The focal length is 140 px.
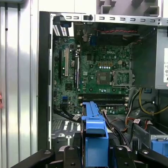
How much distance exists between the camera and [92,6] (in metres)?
0.462

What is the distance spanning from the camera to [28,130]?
0.460m

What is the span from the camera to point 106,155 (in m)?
0.124

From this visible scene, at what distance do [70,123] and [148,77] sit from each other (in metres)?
0.246

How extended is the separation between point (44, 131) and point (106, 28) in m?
0.259

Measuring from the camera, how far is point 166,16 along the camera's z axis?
1.558ft

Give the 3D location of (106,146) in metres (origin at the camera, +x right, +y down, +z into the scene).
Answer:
(0.020, 0.056, 0.124)

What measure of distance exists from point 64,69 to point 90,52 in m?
0.101

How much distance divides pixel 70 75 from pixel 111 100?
0.153m

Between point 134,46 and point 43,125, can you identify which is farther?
point 134,46

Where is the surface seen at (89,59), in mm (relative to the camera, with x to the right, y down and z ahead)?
(16, -79, 445)

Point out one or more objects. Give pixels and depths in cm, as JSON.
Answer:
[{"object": "disk", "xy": [94, 126], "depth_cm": 12.6}]

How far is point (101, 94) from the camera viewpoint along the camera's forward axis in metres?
0.446

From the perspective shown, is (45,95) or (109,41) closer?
(45,95)

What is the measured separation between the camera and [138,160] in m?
0.108

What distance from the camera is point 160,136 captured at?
30.8 centimetres

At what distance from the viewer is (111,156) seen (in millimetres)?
114

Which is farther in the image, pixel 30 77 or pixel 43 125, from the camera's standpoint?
pixel 30 77
